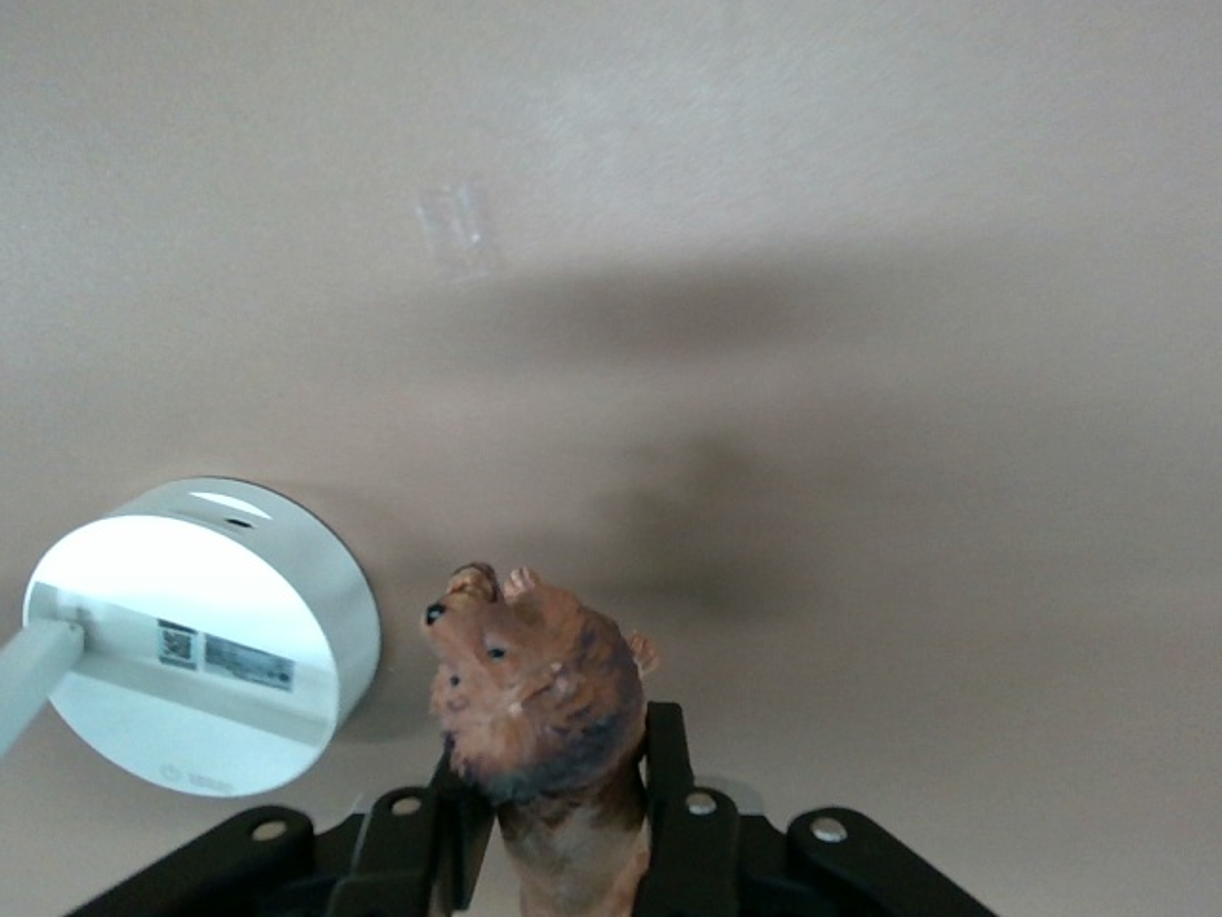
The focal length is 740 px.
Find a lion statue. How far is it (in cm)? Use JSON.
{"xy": [539, 715], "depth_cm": 11.5}
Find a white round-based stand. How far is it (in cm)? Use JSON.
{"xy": [193, 639], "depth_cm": 26.2}
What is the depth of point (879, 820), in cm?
29.7
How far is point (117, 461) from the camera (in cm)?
27.3
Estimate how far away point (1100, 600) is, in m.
0.257
